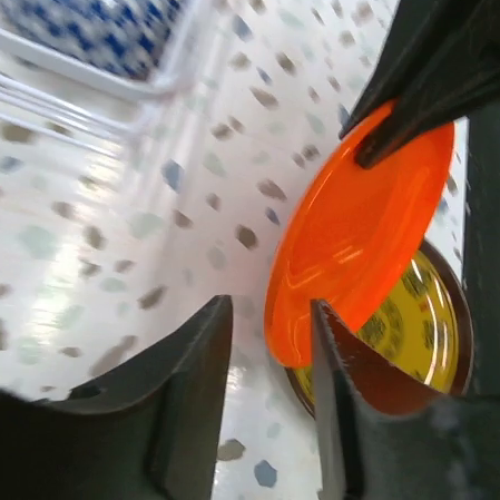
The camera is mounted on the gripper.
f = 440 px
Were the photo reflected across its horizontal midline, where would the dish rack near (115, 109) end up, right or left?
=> Left.
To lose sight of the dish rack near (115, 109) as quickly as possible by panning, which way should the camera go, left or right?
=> Right.
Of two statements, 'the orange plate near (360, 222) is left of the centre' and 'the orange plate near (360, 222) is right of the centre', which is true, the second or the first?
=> The second.
